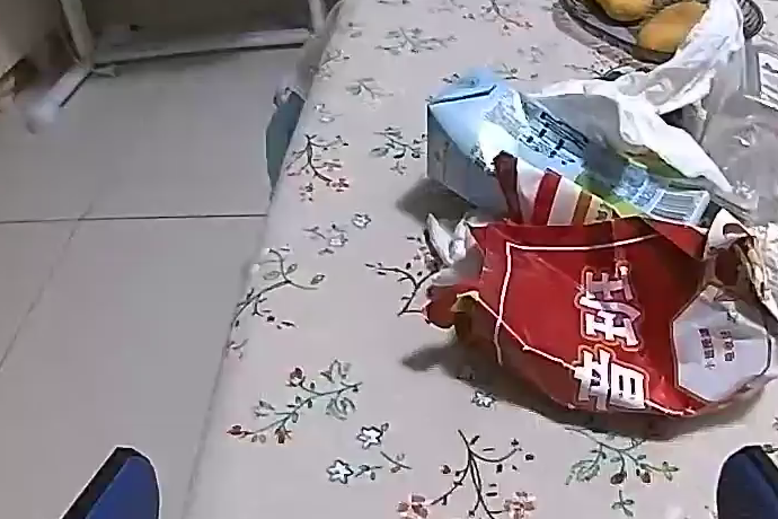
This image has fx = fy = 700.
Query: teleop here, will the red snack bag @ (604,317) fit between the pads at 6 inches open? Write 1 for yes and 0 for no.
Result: 1
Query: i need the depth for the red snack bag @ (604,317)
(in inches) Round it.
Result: 10 inches.
